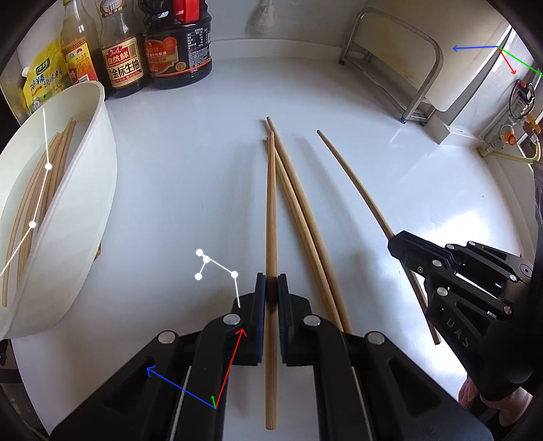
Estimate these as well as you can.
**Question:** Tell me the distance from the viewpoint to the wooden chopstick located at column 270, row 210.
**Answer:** 154mm.

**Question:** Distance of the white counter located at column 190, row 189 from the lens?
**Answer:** 168mm.

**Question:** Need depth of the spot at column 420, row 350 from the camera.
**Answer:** 135mm.

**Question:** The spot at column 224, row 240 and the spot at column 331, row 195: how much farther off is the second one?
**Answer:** 29mm.

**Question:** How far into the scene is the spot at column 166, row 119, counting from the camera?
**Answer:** 201mm.

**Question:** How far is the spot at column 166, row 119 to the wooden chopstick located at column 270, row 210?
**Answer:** 177mm.

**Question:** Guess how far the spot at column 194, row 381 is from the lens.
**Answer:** 44mm.

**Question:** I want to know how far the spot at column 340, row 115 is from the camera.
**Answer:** 240mm.

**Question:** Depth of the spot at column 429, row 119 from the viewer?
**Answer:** 268mm.

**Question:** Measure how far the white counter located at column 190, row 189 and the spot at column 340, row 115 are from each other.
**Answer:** 214mm.

